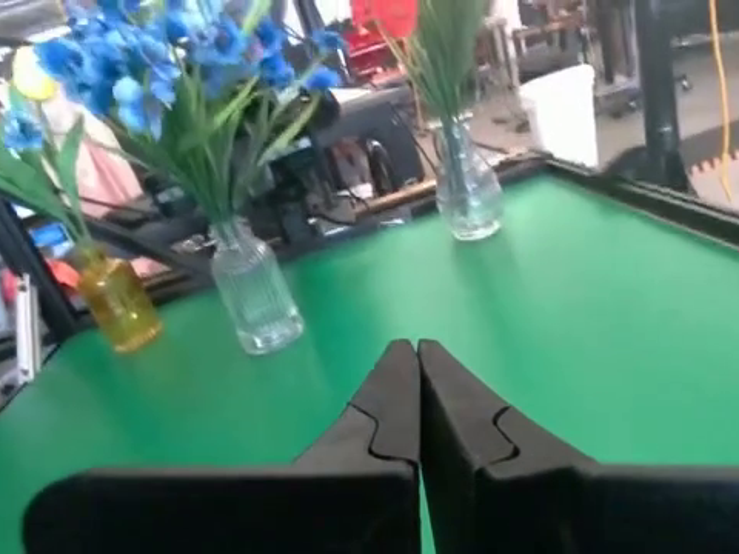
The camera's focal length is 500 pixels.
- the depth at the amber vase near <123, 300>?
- Estimated at 0.574 m.
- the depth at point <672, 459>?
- Estimated at 0.250 m.
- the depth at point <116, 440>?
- Estimated at 0.421 m.
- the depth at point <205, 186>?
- Estimated at 0.426 m.
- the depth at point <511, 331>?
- Estimated at 0.393 m.
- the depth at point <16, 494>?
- Estimated at 0.393 m.
